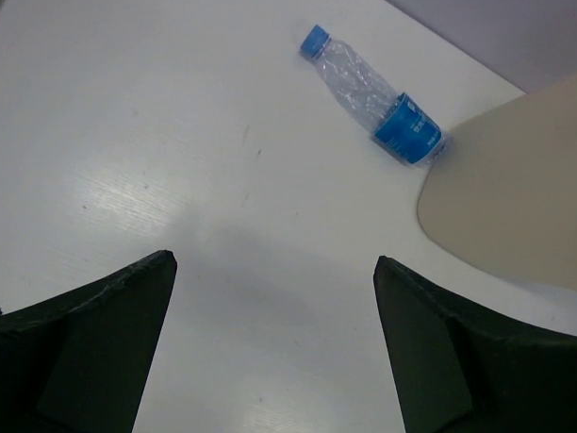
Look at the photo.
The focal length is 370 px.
sensor-to-spot at x=208, y=349 distance - 41.7 cm
the spot at x=324, y=123/the spot at x=525, y=122 closer to camera - the spot at x=525, y=122
depth to the spot at x=490, y=148 - 39.2 cm
far object the spot at x=84, y=304 vs the spot at x=293, y=215 - the spot at x=293, y=215
depth to the spot at x=209, y=2 - 42.5 cm
